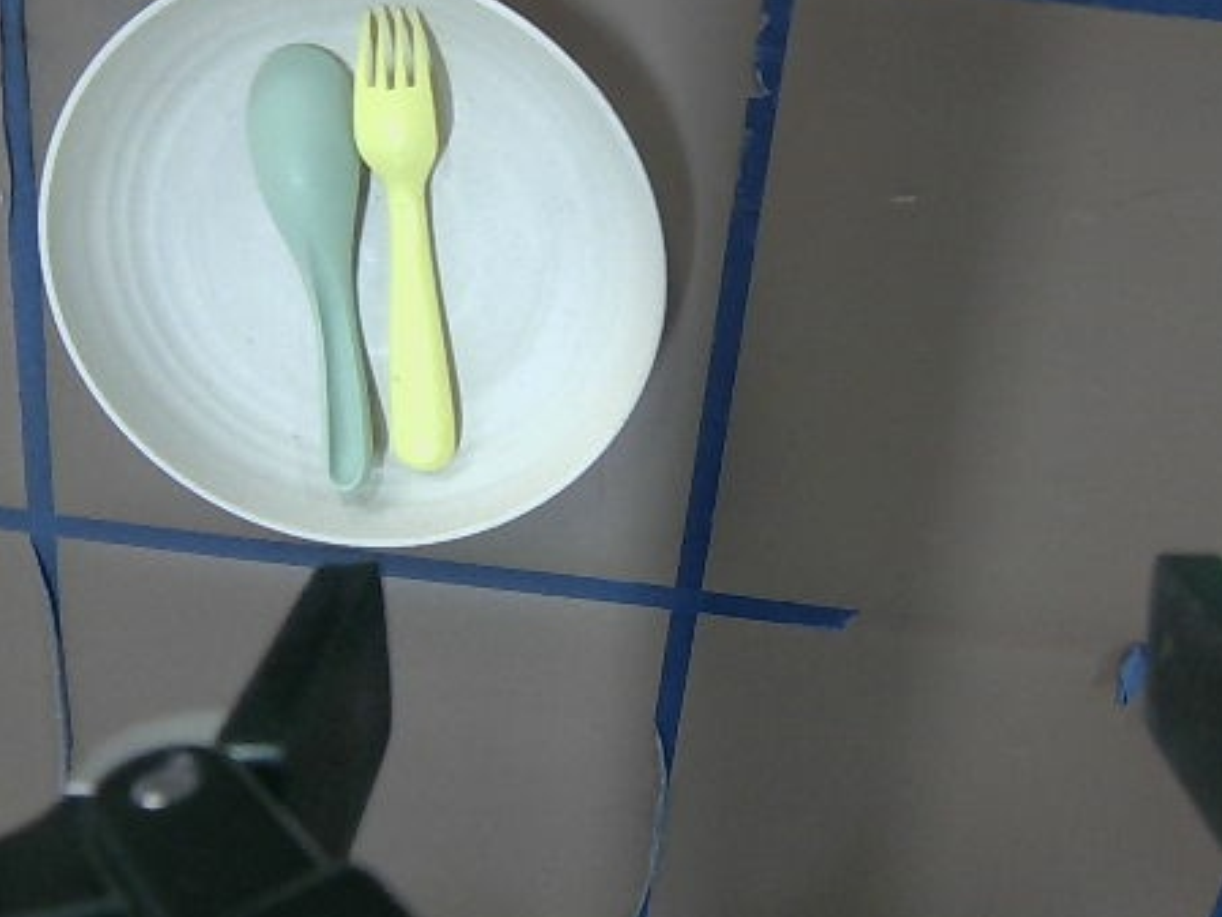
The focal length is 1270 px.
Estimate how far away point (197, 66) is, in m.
0.398
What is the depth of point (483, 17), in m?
0.386
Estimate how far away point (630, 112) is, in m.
0.413
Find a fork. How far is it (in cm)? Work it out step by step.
Pixel: (393, 77)
Edges: (388, 8), (416, 470)
Apparent span = √((416 − 388)² + (470 − 8)²) = 463 px
Actual span ≈ 15.5 cm
Depth = focal length × actual span ÷ apparent span = 1270 × 15.5 ÷ 463 = 42.5 cm
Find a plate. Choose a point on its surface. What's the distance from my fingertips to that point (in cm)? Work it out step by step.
Where the fingertips would meet: pixel (764, 587), depth ≈ 15.9 cm
Plate: pixel (180, 311), depth ≈ 42.9 cm
Forward = object depth − fingertip depth = 42.9 − 15.9 = 27.0 cm
Right of the fingertips ≈ -17.7 cm
Down from the fingertips ≈ -2.7 cm
Distance = √(forward² + right² + down²) = √(27.0² + (-17.7)² + (-2.7)²) = 32.4 cm
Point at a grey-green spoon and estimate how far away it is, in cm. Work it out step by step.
Pixel: (303, 91)
Edges: (293, 47), (335, 486)
Apparent span = √((335 − 293)² + (486 − 47)²) = 441 px
Actual span ≈ 14.7 cm
Depth = focal length × actual span ÷ apparent span = 1270 × 14.7 ÷ 441 = 42.3 cm
